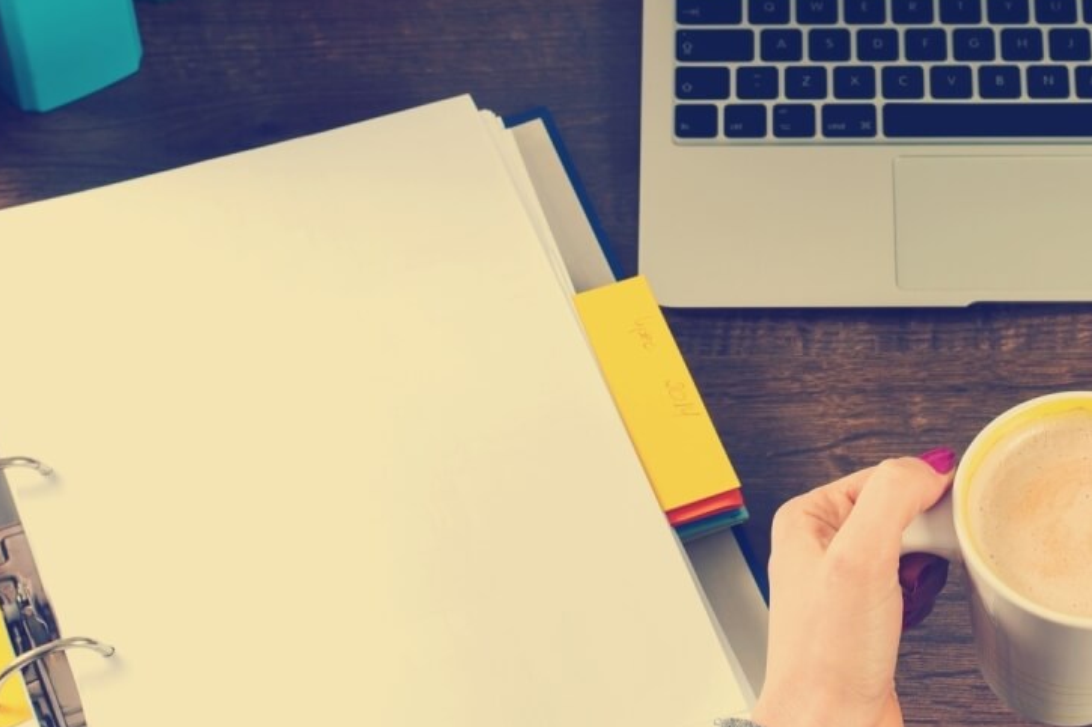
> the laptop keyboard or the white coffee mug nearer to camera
white coffee mug
